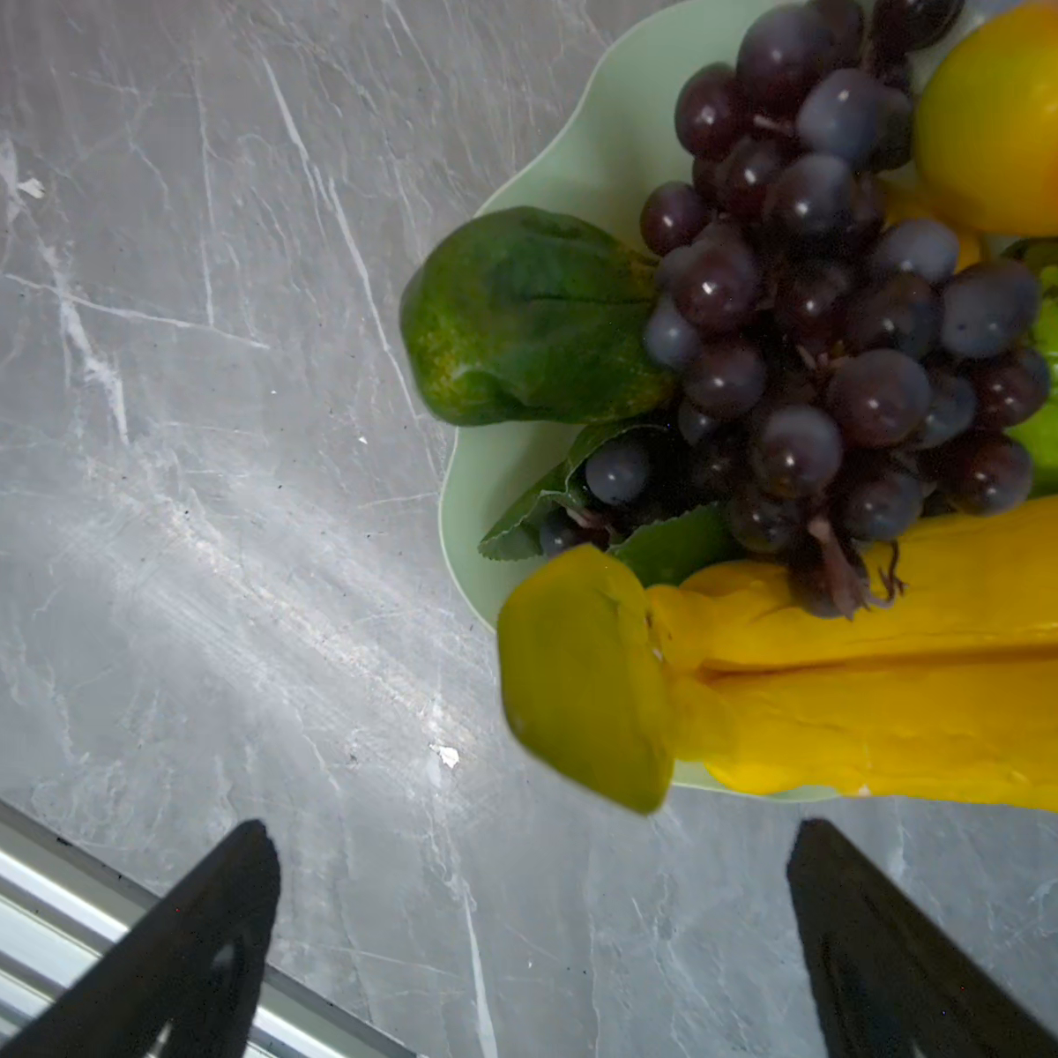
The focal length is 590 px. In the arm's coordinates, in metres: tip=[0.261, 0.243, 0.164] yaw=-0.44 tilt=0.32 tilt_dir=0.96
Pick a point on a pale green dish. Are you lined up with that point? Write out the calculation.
Pale green dish: pixel (585, 137)
Where the gripper would land: (514, 584)
Gap right in the picture ≈ 0.018 m
Gap up in the picture ≈ 0.132 m
Picture right, in the arm's axes = (cos(yaw), sin(yaw)) = (cos(-0.44), sin(-0.44)) = (0.905, -0.426)
Picture up, in the arm's axes = (-sin(yaw), cos(yaw)) = (0.426, 0.905)
Move = gap right · picture right + gap up · picture up = 0.018 · (0.905, -0.426) + 0.132 · (0.426, 0.905) = (0.073, 0.112) m
New position = tip + move = (0.261, 0.243) + (0.073, 0.112) = (0.334, 0.355) m
Distance to move = √(0.073² + 0.112²) = 0.134 m
Lined up (within 0.02 m)? 0.134 ≥ 0.02, so no
